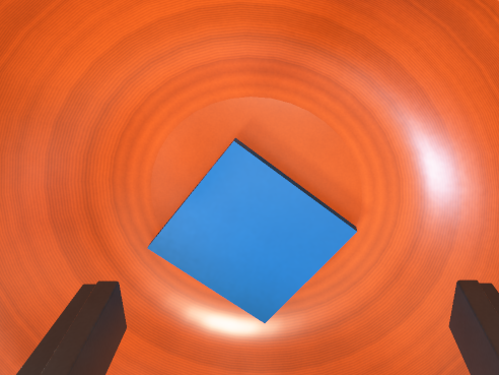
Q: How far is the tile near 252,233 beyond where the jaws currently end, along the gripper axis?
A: 38 millimetres
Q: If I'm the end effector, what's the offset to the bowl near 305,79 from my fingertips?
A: right: 6 millimetres, up: 55 millimetres, forward: 43 millimetres
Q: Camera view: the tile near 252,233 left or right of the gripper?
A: left
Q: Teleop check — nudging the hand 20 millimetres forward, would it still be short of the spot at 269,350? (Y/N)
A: Y
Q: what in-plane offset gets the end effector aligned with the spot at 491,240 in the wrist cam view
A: right: 66 millimetres, up: 7 millimetres
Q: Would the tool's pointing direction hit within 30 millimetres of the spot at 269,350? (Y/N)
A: N
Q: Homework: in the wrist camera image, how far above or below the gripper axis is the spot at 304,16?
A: up: 77 millimetres
